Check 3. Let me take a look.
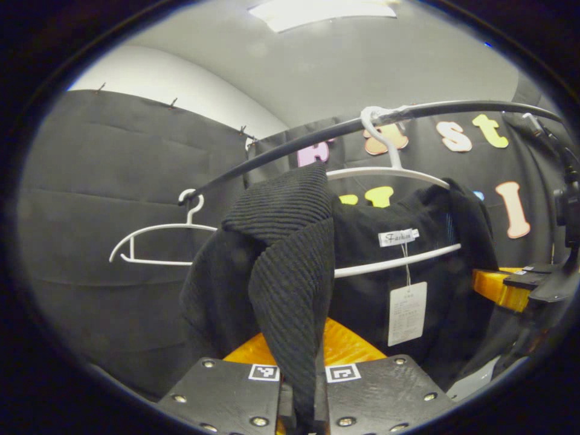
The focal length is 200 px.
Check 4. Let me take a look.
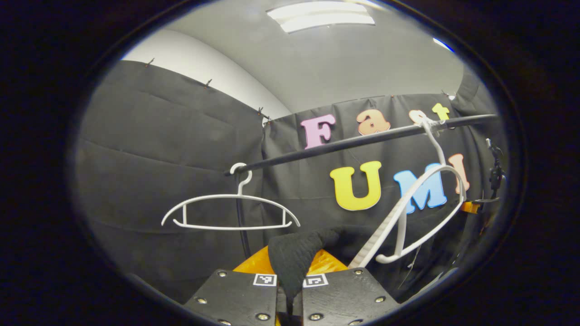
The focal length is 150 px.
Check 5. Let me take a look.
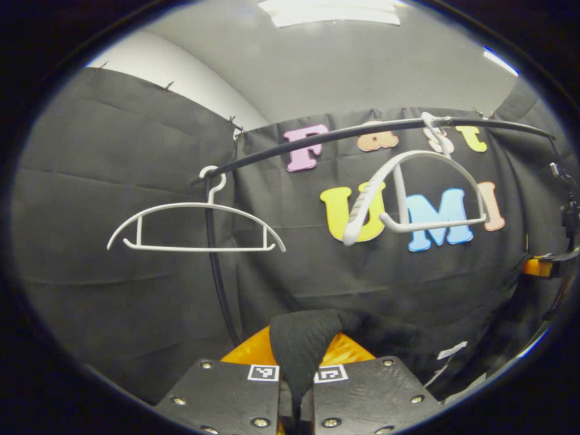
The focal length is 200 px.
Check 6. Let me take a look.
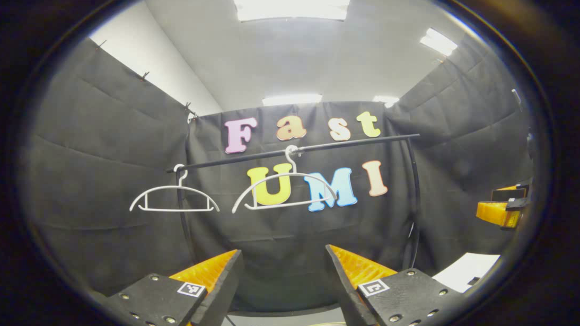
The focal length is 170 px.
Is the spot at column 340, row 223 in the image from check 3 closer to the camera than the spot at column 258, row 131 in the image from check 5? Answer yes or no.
Yes.
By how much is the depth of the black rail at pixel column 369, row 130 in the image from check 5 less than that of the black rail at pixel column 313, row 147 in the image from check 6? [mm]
282
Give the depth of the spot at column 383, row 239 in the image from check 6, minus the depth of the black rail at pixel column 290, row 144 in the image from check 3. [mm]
739
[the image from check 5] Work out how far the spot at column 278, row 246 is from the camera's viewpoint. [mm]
928
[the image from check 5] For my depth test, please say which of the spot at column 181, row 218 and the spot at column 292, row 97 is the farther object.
spot at column 292, row 97
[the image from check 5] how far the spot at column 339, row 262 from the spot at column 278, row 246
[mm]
308
